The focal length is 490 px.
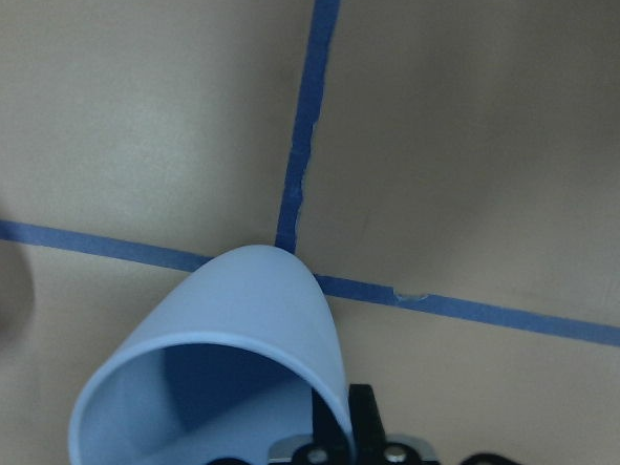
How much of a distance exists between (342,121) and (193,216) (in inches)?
3.11

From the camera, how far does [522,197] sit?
0.21m

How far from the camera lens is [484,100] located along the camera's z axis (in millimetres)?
194

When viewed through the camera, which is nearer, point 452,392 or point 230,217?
point 230,217

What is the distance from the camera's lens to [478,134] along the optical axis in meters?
0.20

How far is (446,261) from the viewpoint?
22.2cm

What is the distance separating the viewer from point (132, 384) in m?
0.17

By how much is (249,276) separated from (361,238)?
0.210 feet

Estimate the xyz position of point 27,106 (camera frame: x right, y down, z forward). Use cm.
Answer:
(-12.0, -5.3, 20.8)

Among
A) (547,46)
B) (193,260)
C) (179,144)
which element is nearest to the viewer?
(547,46)

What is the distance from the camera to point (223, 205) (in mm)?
219

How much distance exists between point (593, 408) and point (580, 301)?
66 mm

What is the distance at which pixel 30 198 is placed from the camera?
22.4 cm

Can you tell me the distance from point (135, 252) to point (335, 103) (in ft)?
0.38

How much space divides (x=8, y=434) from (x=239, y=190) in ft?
0.68

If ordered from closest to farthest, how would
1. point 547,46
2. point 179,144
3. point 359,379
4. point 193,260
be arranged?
1. point 547,46
2. point 179,144
3. point 193,260
4. point 359,379

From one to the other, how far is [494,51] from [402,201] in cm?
6.8

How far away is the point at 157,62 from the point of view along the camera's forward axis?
197 millimetres

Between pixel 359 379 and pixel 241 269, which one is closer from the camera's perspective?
pixel 241 269

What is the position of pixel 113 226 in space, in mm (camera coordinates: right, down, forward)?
(-91, -3, 227)

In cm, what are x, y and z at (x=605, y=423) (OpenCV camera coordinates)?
(15.3, 9.9, 25.1)

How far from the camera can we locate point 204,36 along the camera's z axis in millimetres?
192
